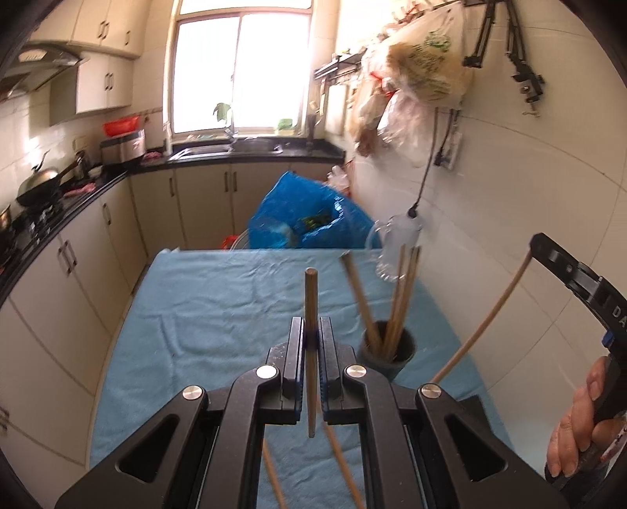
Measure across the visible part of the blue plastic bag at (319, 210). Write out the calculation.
Actual size ≈ 38.3 cm
Edge pixels: (257, 210), (362, 210)
Apparent size = 362 - 257 = 105 px
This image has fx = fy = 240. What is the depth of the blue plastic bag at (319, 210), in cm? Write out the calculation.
Depth = focal length × actual size / apparent size = 240 × 38.3 / 105 = 87.5 cm
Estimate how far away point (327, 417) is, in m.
0.07
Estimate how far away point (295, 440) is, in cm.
27.0
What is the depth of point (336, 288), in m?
0.55
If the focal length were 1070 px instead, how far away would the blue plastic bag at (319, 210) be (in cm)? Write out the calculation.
Depth = focal length × actual size / apparent size = 1070 × 38.3 / 105 = 390.3 cm
